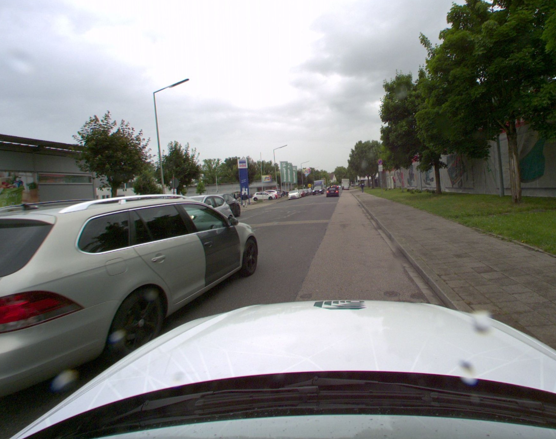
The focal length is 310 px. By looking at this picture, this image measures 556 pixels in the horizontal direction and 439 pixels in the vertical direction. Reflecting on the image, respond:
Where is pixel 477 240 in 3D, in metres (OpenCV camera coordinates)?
(4.32, 0.48, 6.11)

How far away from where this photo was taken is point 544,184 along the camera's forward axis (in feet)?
37.4

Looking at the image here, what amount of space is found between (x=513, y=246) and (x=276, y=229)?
7.72 metres

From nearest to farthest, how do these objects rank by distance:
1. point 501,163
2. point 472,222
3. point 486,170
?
point 472,222
point 501,163
point 486,170

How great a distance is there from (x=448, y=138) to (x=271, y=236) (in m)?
8.14

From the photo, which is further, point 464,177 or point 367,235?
point 464,177

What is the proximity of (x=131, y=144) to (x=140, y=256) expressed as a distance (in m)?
20.0

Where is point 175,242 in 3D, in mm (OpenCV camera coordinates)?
(-1089, 237, 3801)

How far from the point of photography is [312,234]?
31.6ft

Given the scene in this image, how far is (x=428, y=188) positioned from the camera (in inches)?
1146

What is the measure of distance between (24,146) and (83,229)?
1968 centimetres

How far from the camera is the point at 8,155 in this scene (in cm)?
1809

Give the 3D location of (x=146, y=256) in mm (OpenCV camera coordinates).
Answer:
(-1206, 329, 3315)

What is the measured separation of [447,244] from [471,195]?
1247 cm

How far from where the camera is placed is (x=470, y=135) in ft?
36.9

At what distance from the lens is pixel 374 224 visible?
37.5 feet

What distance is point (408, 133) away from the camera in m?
18.1

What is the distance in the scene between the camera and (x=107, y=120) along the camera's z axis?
18.9 metres

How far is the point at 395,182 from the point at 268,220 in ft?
144

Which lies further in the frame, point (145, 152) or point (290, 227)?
point (145, 152)

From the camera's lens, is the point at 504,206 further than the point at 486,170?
No

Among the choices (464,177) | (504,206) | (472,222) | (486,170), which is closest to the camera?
(472,222)

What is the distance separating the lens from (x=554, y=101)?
8.25m
